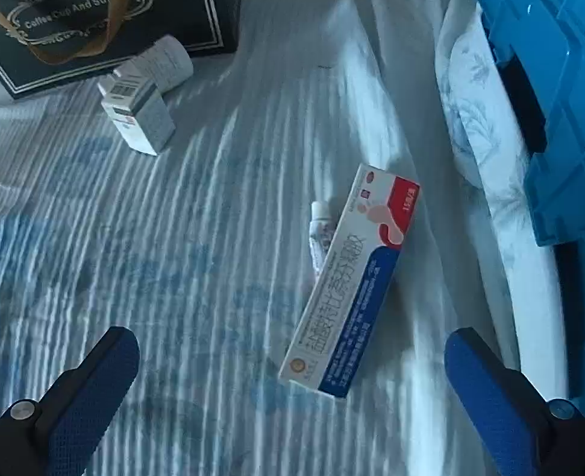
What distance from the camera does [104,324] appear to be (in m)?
0.208

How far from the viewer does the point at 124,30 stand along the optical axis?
0.248m

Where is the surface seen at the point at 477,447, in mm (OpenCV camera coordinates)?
(96, 111, 156)

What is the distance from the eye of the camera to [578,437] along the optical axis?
0.175 ft

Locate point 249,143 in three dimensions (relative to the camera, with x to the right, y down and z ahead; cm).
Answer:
(-3.0, -6.5, 25.0)

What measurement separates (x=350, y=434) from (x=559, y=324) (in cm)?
12.0

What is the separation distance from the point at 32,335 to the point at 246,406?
15.6 cm

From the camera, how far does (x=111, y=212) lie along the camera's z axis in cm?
23.6

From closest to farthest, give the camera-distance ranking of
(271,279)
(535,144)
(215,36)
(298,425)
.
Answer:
(535,144), (298,425), (271,279), (215,36)

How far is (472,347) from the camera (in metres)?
0.095

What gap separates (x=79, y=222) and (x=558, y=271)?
293 mm

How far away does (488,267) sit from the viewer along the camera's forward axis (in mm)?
197

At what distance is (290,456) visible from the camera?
0.580 ft

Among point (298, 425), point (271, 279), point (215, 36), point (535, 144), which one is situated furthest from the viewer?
point (215, 36)

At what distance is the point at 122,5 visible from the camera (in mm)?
212

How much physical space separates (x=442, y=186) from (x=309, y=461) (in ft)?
0.599

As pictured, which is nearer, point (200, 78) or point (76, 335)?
point (76, 335)

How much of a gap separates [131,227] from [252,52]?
0.576 feet

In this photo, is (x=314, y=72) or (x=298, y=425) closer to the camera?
(x=298, y=425)

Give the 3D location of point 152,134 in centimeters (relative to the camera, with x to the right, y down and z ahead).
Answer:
(-9.5, -6.9, 23.4)

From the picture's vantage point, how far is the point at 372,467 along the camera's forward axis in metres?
0.171

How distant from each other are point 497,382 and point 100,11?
32.8 centimetres
